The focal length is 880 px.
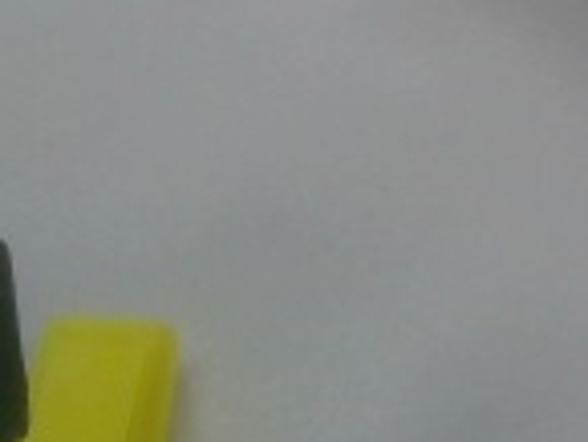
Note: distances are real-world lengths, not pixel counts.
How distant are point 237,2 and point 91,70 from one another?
4.9cm

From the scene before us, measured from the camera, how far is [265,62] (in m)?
0.230

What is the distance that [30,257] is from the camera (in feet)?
0.594

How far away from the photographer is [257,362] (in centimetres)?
16.5

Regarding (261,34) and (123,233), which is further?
(261,34)

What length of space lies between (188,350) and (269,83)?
0.084m

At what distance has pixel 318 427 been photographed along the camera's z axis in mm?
156

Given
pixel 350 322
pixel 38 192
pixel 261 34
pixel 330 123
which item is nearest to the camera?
pixel 350 322

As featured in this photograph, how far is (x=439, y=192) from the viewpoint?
200 mm

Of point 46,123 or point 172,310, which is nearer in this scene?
point 172,310

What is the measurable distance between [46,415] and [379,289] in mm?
71

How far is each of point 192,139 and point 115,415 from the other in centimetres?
8.4

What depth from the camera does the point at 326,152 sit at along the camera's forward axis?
0.208 metres

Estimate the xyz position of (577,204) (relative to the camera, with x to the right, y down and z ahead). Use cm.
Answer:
(6.5, -0.4, 19.9)

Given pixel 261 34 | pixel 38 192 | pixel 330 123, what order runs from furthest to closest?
pixel 261 34 → pixel 330 123 → pixel 38 192

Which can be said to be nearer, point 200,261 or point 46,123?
point 200,261

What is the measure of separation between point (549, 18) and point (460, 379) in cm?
13.1

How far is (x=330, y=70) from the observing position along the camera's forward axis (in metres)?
0.229

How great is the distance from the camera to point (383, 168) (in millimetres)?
204

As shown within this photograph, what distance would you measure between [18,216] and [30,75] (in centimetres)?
4.9

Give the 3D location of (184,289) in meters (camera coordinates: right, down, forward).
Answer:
(-0.022, 0.014, 0.177)

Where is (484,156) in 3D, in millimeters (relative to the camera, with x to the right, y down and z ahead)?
(46, -15, 209)

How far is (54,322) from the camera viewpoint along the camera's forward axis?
0.154 meters
